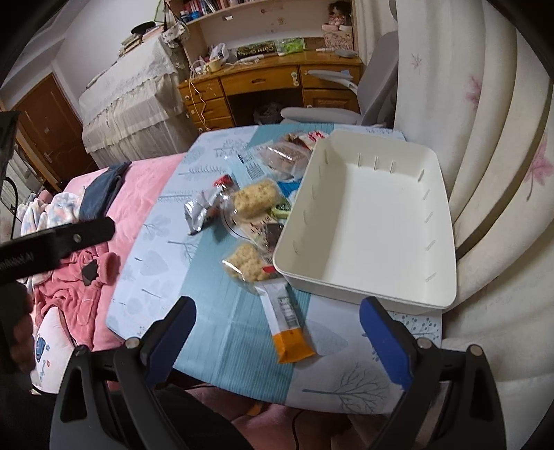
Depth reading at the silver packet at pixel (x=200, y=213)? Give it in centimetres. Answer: 35.4 cm
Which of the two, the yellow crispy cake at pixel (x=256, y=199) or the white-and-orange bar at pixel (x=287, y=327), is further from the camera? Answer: the yellow crispy cake
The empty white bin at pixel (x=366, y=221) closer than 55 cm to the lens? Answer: yes
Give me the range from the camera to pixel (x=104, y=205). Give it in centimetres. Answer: 76.6 cm
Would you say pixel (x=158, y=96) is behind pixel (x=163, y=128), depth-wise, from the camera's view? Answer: no
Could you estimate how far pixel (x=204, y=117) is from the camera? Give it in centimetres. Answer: 125.6 cm
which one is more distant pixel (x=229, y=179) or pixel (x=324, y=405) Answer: pixel (x=229, y=179)
